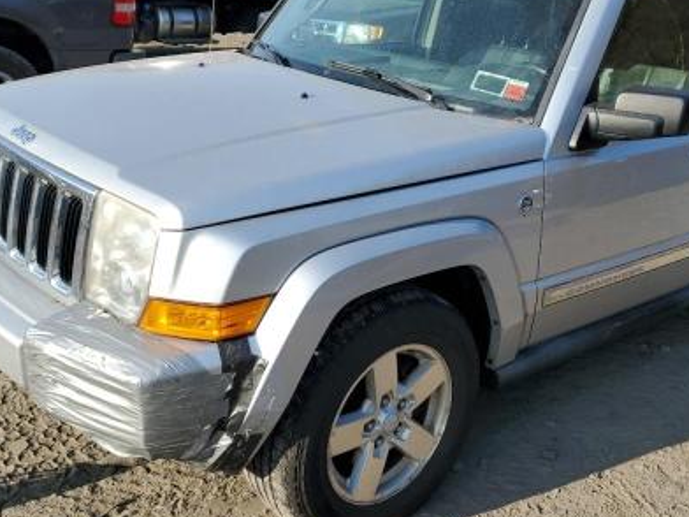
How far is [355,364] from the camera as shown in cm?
277

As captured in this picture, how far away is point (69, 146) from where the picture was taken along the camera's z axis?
9.44 ft

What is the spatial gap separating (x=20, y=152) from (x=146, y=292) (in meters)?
0.83

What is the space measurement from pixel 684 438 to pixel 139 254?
2388 mm

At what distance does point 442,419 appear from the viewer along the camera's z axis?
317 cm

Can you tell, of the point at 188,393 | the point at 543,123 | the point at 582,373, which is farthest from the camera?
the point at 582,373

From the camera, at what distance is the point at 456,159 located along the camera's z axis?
292 centimetres

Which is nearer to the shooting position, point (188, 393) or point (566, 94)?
point (188, 393)

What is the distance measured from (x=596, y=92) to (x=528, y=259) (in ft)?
2.12

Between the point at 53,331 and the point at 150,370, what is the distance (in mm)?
339

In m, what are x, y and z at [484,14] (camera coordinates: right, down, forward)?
(0.52, -0.90, 3.49)

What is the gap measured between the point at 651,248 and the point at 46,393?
227cm

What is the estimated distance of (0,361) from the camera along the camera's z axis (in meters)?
2.84

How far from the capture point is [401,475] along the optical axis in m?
3.17

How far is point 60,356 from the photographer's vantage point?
2.54 meters

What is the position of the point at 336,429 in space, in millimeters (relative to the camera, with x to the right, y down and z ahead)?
(-21, 505, 2876)

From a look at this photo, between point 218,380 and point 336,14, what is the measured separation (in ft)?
6.48

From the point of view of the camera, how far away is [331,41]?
3.86m

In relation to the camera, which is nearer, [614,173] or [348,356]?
[348,356]

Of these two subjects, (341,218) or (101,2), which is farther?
(101,2)

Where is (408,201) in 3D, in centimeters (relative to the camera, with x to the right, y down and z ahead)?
(19, -17, 279)

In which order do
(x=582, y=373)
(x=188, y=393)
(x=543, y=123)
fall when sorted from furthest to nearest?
1. (x=582, y=373)
2. (x=543, y=123)
3. (x=188, y=393)

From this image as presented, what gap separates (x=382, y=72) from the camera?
3546 millimetres
